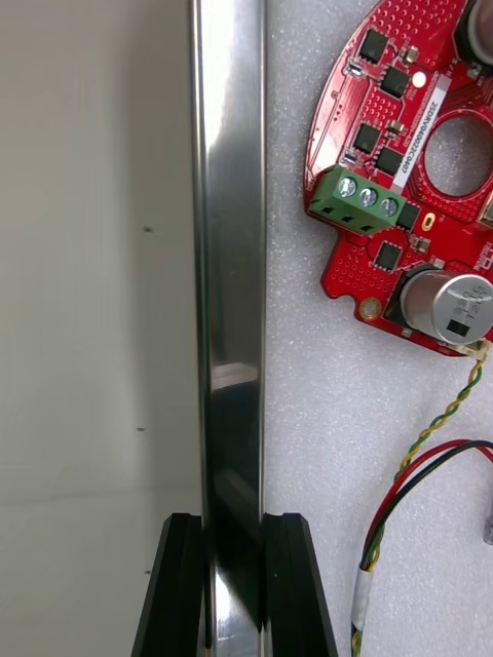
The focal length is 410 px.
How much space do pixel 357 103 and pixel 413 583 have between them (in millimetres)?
208

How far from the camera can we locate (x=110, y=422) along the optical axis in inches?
5.84

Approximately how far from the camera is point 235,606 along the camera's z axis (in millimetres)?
92

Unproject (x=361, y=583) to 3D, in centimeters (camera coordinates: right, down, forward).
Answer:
(5.5, 11.5, 18.0)

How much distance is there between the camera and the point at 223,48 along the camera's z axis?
2.73 inches

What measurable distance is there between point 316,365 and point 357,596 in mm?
114

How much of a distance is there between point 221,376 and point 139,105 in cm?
9.3

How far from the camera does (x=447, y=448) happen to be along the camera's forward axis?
171 millimetres

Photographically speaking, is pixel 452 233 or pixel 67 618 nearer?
pixel 452 233

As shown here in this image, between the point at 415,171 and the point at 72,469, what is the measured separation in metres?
0.16

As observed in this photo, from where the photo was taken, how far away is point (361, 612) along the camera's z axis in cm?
18.4

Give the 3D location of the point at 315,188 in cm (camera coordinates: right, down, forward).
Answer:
(2.5, -4.5, 13.1)

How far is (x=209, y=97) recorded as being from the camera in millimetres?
71

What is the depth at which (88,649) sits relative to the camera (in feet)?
0.57

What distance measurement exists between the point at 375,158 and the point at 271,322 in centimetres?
6.5

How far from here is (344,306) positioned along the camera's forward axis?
15.0 centimetres

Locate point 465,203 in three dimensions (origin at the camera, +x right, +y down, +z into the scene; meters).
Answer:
(0.079, -0.043, 0.140)

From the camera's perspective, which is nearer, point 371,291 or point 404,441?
point 371,291

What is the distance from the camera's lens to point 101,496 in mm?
155

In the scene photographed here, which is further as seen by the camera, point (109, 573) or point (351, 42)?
point (109, 573)
